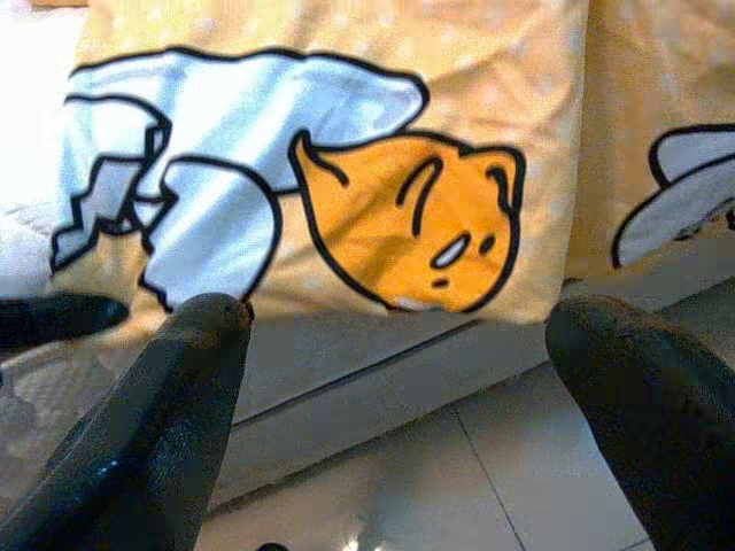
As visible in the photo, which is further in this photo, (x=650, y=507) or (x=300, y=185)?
(x=300, y=185)

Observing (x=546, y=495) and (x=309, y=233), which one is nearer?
(x=309, y=233)

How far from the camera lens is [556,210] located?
25.6 centimetres

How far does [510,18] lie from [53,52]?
1.065 feet

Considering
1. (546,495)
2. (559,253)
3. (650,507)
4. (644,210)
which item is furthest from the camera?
(546,495)

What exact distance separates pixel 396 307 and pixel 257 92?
6.11 inches

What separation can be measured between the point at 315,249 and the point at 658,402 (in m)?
0.236

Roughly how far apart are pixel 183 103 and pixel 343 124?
0.095 meters

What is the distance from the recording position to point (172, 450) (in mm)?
65

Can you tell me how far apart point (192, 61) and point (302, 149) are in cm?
8.5

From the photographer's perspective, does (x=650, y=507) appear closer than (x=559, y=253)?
Yes

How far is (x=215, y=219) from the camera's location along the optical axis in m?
0.281

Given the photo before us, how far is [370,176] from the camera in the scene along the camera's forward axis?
281mm

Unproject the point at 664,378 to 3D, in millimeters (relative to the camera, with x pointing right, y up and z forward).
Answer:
(46, -16, 71)

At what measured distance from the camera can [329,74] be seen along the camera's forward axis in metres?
0.277

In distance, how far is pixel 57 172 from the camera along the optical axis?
29.0 centimetres

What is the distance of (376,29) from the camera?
0.910ft

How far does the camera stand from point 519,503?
0.643 m

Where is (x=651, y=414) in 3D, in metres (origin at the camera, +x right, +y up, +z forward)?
(0.044, -0.023, 0.073)

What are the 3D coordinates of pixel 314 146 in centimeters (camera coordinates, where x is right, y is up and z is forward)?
(-3.2, 7.5, 27.9)

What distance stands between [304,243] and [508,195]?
0.124 m

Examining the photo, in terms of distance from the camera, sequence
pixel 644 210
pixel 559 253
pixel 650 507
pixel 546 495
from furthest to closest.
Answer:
pixel 546 495
pixel 644 210
pixel 559 253
pixel 650 507

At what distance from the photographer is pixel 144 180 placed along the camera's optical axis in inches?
10.96
